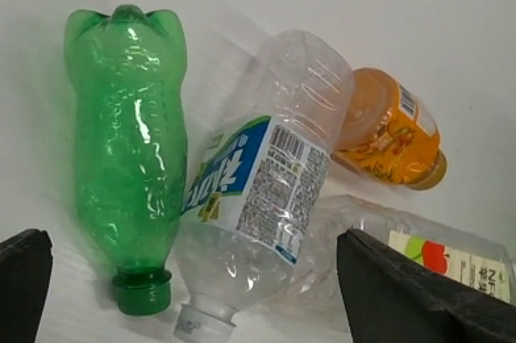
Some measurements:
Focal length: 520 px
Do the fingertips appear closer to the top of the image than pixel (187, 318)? Yes.
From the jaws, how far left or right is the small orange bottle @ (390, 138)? It comes to 4.8 inches to the right.
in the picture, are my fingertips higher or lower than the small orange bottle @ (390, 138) In the picture, the fingertips appear lower than the small orange bottle @ (390, 138).
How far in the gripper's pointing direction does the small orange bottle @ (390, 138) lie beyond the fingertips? 6.0 inches ahead.
